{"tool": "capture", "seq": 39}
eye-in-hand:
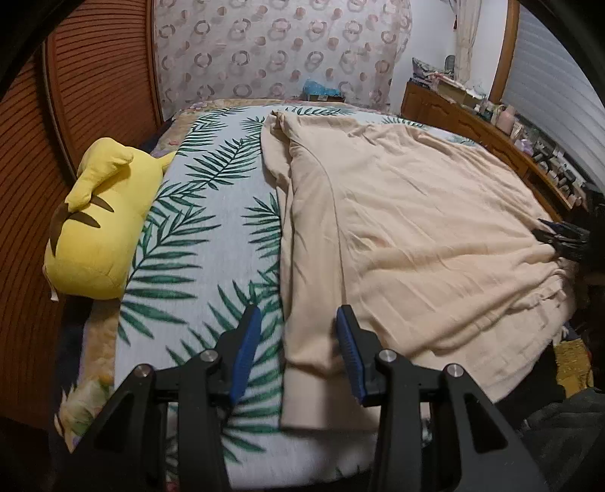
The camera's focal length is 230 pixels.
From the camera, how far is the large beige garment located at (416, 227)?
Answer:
Roughly 7.4 inches.
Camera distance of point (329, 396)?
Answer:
Roughly 3.9 inches.
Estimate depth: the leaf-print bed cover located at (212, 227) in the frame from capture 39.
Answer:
Roughly 6.7 inches.
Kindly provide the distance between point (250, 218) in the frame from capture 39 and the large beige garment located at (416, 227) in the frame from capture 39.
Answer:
Roughly 5.7 inches.
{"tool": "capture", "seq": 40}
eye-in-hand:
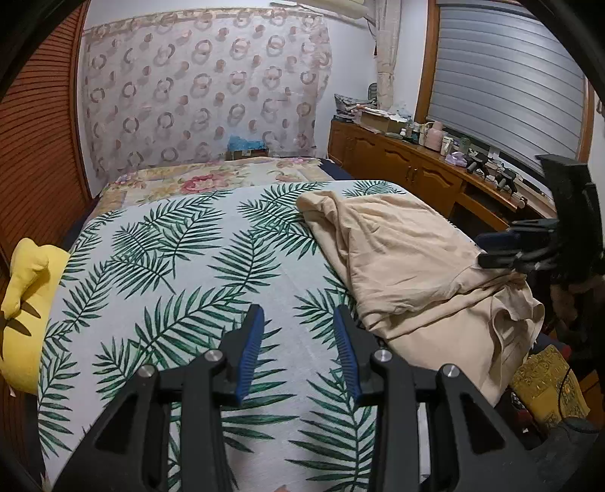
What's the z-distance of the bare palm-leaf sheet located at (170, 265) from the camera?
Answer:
Roughly 9.4 inches.
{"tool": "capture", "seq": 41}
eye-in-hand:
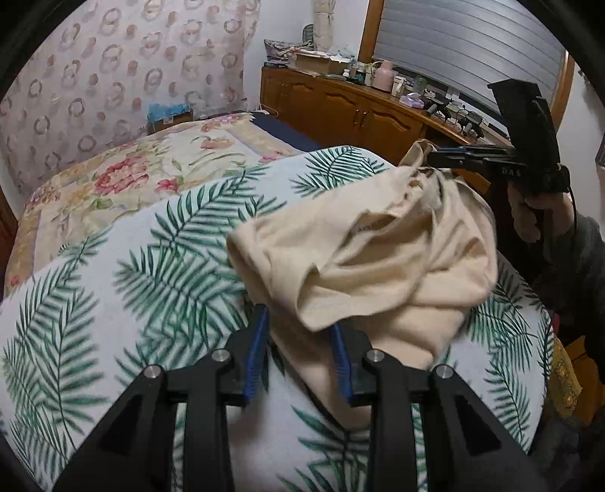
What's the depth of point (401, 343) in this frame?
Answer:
Roughly 5.0 inches.
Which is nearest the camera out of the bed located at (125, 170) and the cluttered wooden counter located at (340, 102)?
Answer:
The bed.
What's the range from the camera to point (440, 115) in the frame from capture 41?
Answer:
Roughly 41.1 inches.
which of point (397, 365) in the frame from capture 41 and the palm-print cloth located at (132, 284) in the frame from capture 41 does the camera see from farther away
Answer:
The palm-print cloth located at (132, 284) in the frame from capture 41.
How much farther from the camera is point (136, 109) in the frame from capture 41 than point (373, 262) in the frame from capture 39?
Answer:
40.9 inches.
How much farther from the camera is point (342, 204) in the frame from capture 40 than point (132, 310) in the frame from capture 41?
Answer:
7.1 inches.
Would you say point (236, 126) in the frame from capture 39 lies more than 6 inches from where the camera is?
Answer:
Yes.
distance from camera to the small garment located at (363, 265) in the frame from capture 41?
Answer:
Roughly 5.4 inches.
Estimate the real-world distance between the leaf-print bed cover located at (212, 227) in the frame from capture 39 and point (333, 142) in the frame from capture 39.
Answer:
Roughly 7.3 inches.
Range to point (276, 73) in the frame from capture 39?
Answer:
Roughly 62.3 inches.
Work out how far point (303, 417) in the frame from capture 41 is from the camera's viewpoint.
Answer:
Roughly 4.5 inches.
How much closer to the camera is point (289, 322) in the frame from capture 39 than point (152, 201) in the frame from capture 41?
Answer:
19.6 inches.
